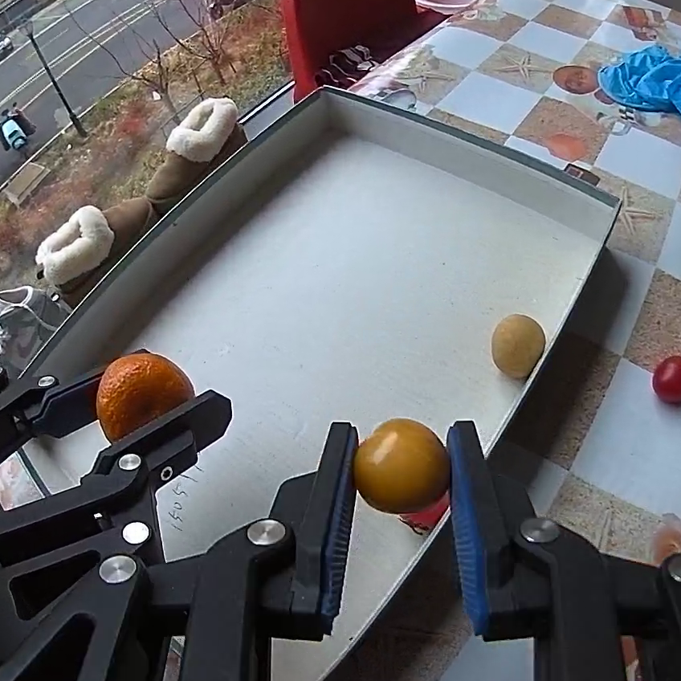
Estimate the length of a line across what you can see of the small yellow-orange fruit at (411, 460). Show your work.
Real size ≈ 2.3 cm
Edge pixels: (384, 512), (429, 427)
Size in pixels = √((429 − 384)² + (512 − 427)²) = 96 px
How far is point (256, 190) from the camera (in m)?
0.30
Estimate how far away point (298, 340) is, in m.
0.24
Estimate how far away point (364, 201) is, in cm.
29.0
